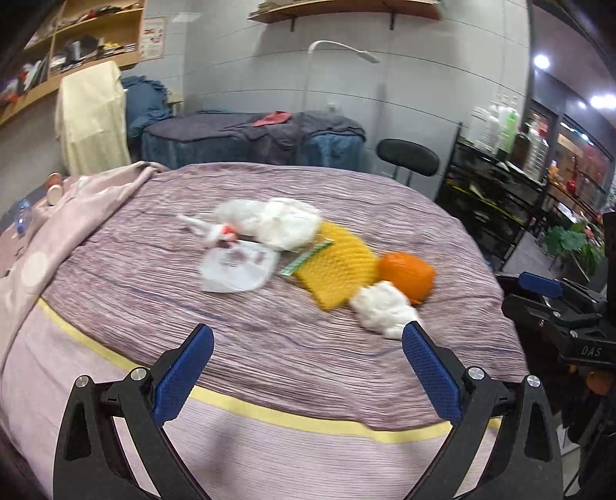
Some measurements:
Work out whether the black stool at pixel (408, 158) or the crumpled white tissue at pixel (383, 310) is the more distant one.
The black stool is further away.
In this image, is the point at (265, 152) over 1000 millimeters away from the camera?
no
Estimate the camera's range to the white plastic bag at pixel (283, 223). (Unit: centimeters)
Around 25.8 centimeters.
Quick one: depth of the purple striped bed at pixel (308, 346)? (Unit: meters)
The purple striped bed at pixel (308, 346) sits about 0.208 meters away.
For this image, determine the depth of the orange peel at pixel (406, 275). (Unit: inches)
The depth is 9.3 inches.
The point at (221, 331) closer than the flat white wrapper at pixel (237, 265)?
yes
